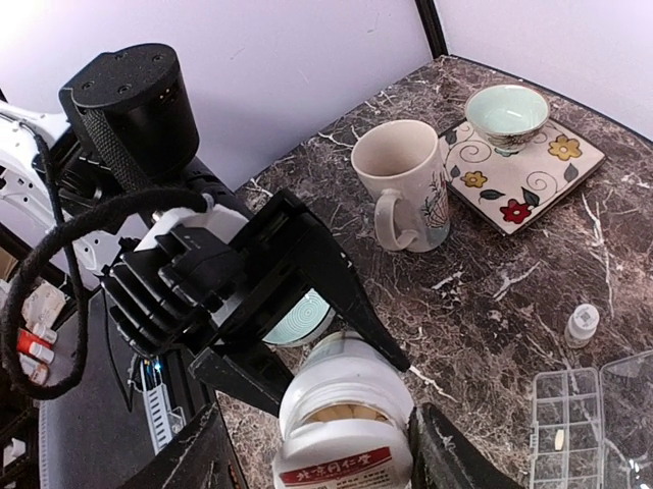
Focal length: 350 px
If each object's y is its pixel distance from the top edge of the image, which is nearer zero, the mug at pixel x=398, y=162 or the white plastic pill bottle at pixel x=348, y=404?
Answer: the mug
Suppose both were swapped for identical balls at the same spots. Which ball would appear tinier, the white plastic pill bottle at pixel x=348, y=404 or the mug at pixel x=398, y=162?
Answer: the mug
